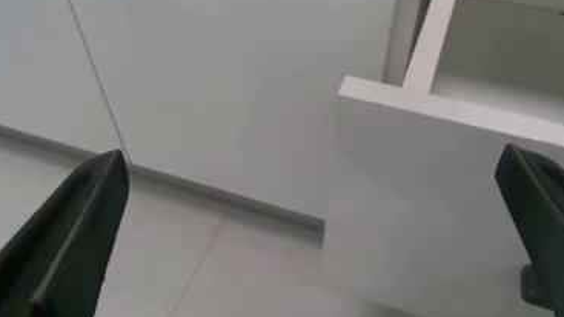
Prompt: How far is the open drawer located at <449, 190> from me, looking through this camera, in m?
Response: 0.299 meters

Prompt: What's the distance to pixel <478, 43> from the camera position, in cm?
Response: 58.3 centimeters

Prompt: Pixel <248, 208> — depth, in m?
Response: 0.834 meters

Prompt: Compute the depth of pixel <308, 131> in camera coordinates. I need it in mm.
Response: 591 millimeters

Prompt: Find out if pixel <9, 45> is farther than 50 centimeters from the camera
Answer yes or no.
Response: yes

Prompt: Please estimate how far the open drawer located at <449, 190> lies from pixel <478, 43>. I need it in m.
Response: 0.342 meters

